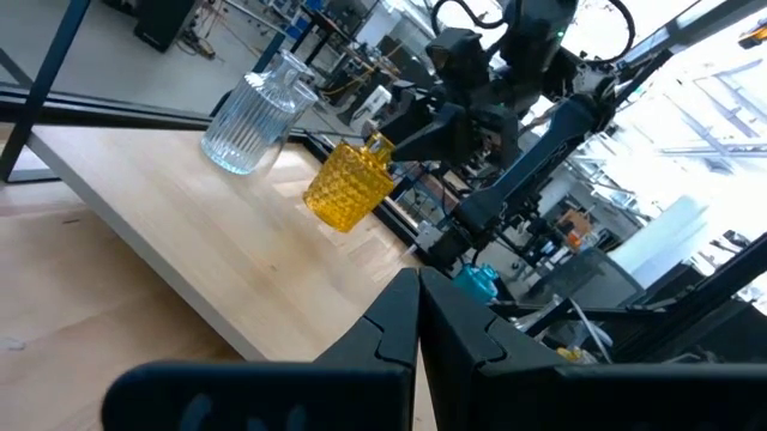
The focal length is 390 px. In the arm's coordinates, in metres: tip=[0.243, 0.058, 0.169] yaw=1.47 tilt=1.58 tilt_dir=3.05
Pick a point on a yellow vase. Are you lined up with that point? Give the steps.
Yellow vase: at (352, 183)
Going straight down, the gripper lands: below the picture
Error right in the picture ≈ -0.006 m
Error up in the picture ≈ 0.282 m
Picture right, in the arm's axes = (cos(yaw), sin(yaw)) = (cos(1.47), sin(1.47)) = (0.101, 0.995)
Picture up, in the arm's axes = (-sin(yaw), cos(yaw)) = (-0.995, 0.101)
Move = error right × picture right + error up × picture up = -0.006 × (0.101, 0.995) + 0.282 × (-0.995, 0.101) = (-0.281, 0.023) m
Goal = tip + move = (0.243, 0.058) + (-0.281, 0.023) = (-0.038, 0.081) m
Distance to move = √((-0.281)² + 0.023²) = 0.282 m
Lined up (within 0.02 m)? 0.282 ≥ 0.02, so no
